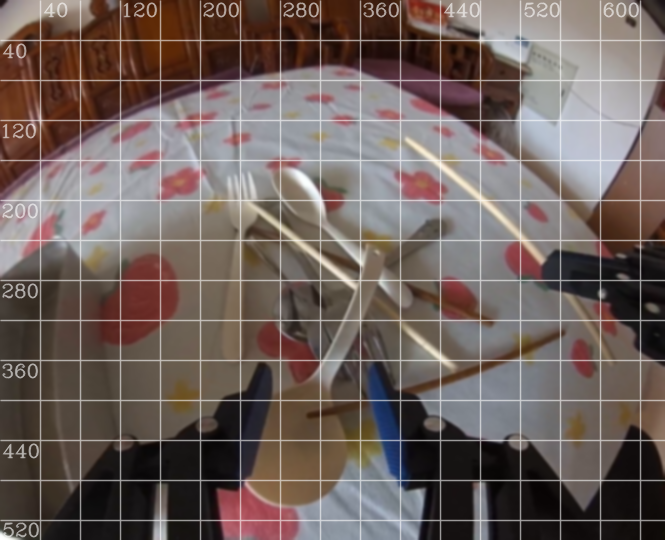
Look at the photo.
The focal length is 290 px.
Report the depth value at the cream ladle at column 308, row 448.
about 0.114 m

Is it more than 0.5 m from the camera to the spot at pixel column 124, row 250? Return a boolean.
false

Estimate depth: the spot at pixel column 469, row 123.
about 0.970 m

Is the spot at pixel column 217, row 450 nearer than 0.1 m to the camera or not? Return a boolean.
true

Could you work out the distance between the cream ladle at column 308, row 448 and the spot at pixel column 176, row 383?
about 0.089 m

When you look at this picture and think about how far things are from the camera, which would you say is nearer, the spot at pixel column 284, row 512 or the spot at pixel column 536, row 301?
the spot at pixel column 284, row 512

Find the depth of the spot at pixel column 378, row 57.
about 1.129 m

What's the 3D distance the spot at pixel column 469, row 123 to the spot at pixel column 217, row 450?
about 1.263 m

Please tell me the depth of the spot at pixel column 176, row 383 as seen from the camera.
about 0.144 m

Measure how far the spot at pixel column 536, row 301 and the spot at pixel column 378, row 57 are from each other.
about 1.429 m

